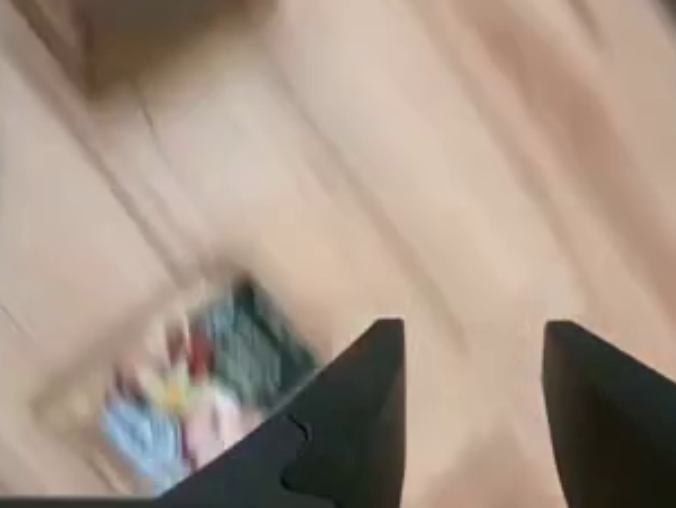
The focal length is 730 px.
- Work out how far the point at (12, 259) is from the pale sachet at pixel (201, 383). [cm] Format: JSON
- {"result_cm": 7.2}
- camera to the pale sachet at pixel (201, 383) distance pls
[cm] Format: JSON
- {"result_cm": 25.4}
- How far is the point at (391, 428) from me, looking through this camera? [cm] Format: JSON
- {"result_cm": 8.4}
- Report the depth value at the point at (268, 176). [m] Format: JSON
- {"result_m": 0.267}
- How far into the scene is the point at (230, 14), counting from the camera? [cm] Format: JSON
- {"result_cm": 26.1}
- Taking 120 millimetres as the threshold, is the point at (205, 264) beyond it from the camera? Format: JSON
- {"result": true}
